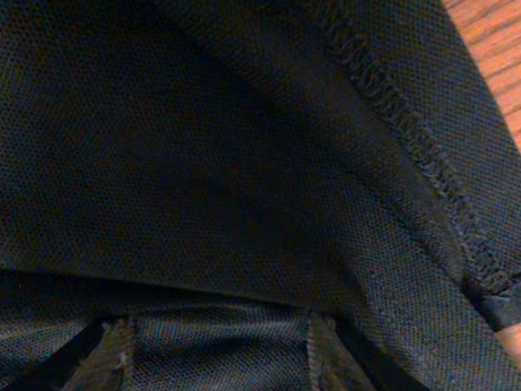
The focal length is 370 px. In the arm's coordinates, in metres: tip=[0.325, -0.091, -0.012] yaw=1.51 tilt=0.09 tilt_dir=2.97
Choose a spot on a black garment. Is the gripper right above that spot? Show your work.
Black garment: pixel (152, 155)
Where the gripper would land: (221, 331)
Error right in the picture ~ -0.015 m
Error up in the picture ~ 0.046 m
Picture right, in the arm's axes = (cos(yaw), sin(yaw)) = (cos(1.51), sin(1.51)) = (0.061, 0.998)
Picture up, in the arm's axes = (-sin(yaw), cos(yaw)) = (-0.998, 0.061)
Move = error right * picture right + error up * picture up = -0.015 * (0.061, 0.998) + 0.046 * (-0.998, 0.061) = (-0.047, -0.012) m
Goal = tip + move = (0.325, -0.091) + (-0.047, -0.012) = (0.278, -0.103) m
Length of the move = sqrt((-0.047)**2 + (-0.012)**2) = 0.049 m
Lined up (within 0.02 m)? 0.049 >= 0.02, so no
